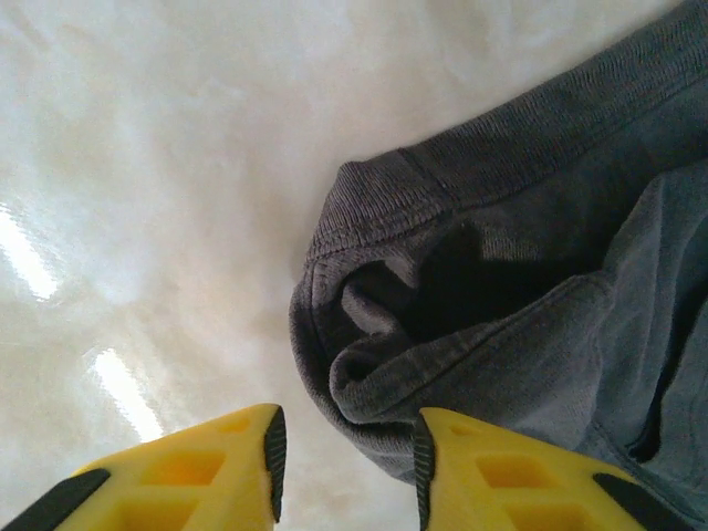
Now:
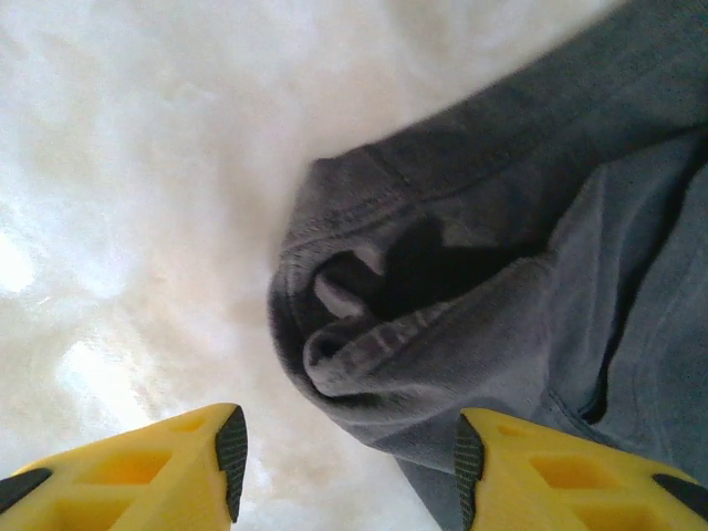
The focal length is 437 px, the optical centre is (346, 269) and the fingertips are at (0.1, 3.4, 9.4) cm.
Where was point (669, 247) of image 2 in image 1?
out of view
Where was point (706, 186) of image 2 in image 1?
out of view
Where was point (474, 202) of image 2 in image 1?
[516, 213]
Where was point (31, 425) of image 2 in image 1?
[37, 437]
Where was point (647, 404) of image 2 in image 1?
[706, 443]
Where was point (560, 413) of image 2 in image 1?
[606, 448]
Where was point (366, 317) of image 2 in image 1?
[397, 334]
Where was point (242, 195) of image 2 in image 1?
[267, 199]
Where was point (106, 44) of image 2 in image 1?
[130, 37]
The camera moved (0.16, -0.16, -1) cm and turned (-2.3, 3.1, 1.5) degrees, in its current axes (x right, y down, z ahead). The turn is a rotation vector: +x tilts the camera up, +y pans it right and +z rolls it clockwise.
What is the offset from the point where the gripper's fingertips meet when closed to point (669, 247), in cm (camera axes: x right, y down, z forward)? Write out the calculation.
Match in image 1: out of view, so can't triangulate
Depth by eye ≈ 16.1 cm
Right of the camera ≈ 12.1 cm
Down from the camera ≈ -0.8 cm
From the fingertips = (right, down, depth) − fingertips = (12.1, -0.8, 16.1) − (0.1, 3.4, 9.4) = (12.0, -4.2, 6.7) cm
Between the fingers? no
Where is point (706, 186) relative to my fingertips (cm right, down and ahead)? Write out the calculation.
Match in image 1: out of view, so can't triangulate
Depth by eye ≈ 15.8 cm
Right of the camera ≈ 13.2 cm
Down from the camera ≈ -3.0 cm
From the fingertips = (right, down, depth) − fingertips = (13.2, -3.0, 15.8) − (0.1, 3.4, 9.4) = (13.1, -6.4, 6.4) cm
Between the fingers? no
